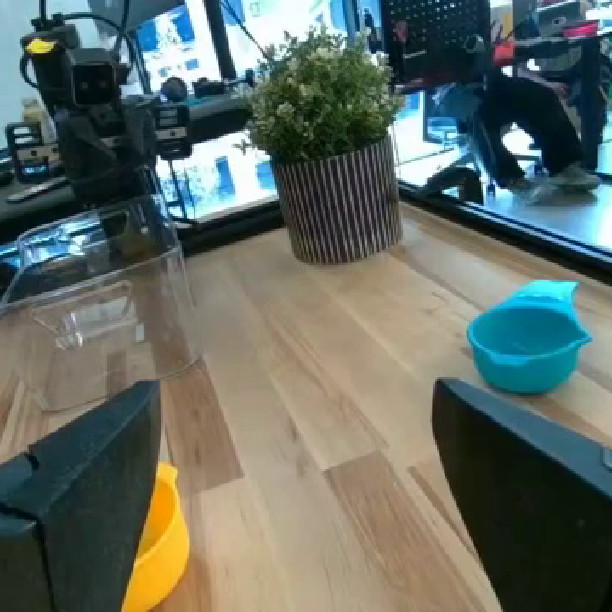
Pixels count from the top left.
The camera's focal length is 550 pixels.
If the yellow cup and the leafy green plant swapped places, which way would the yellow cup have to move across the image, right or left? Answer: right
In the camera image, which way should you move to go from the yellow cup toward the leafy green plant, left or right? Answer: right
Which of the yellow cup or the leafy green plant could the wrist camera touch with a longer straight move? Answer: the leafy green plant
